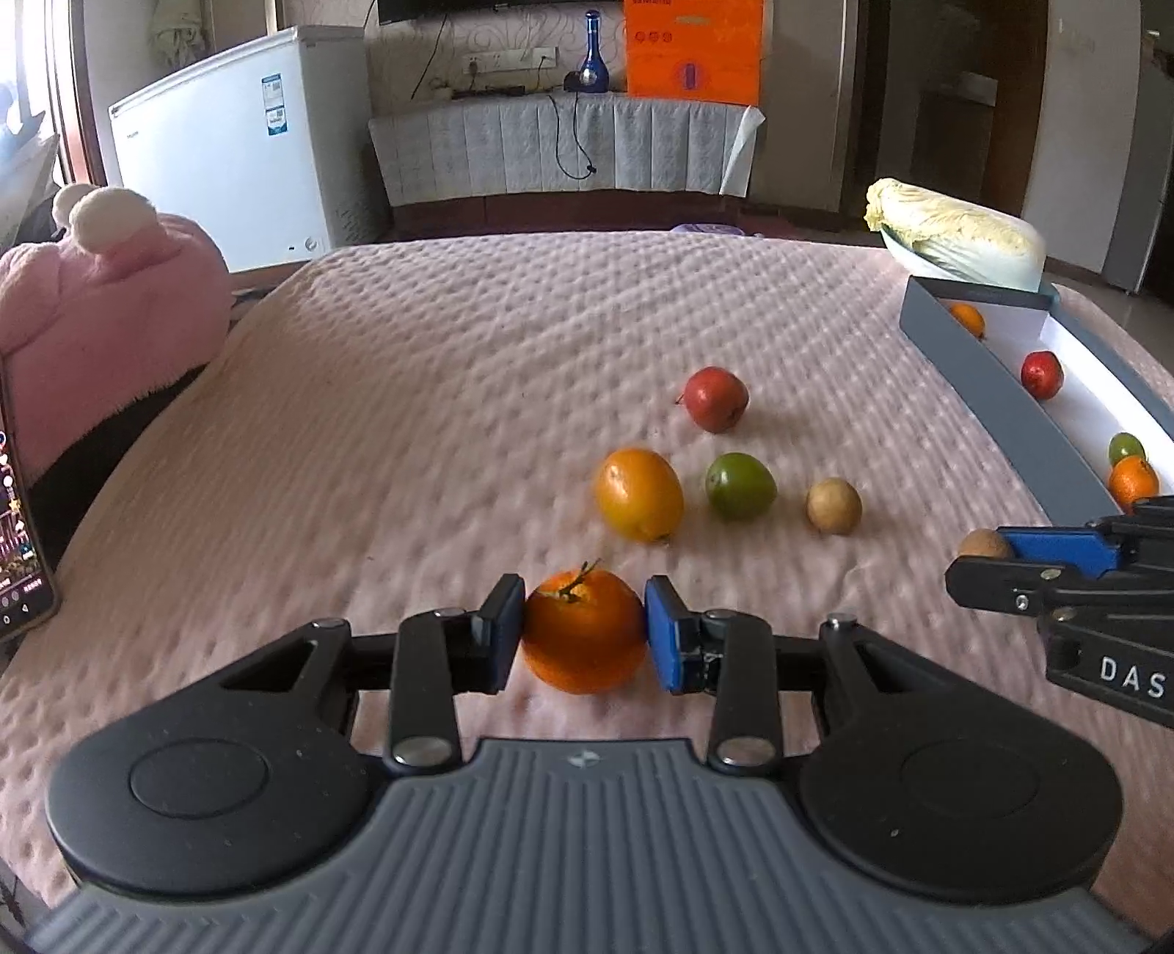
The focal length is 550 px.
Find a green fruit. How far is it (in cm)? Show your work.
Pixel: (739, 485)
Edge pixels: (713, 461), (764, 512)
Apparent size = sqrt((764 - 713)^2 + (512 - 461)^2) = 72 px
True size ≈ 3.0 cm
Distance from the camera = focal length * true size / apparent size = 550 * 3.0 / 72 = 22.9 cm
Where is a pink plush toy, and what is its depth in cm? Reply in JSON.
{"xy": [128, 332], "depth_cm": 23.6}
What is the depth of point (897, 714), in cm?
6.0
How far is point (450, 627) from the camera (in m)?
0.109
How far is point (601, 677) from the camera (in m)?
0.143
